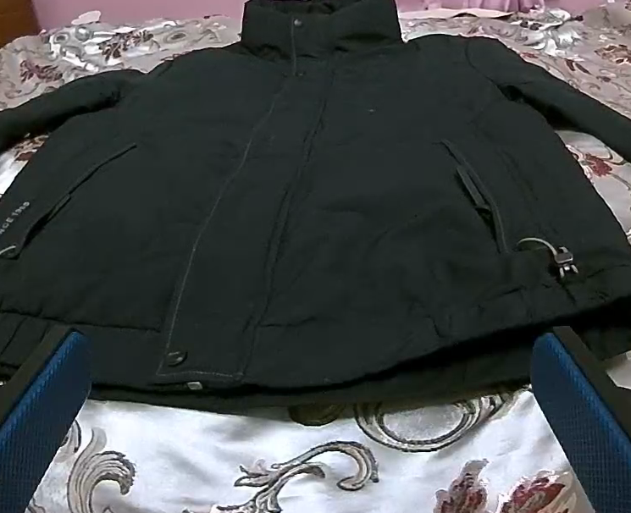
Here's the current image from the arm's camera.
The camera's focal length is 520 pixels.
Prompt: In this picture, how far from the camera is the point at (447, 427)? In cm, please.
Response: 19.2 cm

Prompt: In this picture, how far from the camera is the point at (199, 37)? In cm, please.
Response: 123.5 cm

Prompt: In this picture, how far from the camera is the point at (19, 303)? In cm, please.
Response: 22.5 cm

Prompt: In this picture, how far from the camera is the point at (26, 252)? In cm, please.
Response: 25.0 cm

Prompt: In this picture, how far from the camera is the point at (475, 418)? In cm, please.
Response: 19.0 cm

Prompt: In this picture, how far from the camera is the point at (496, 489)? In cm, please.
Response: 17.3 cm

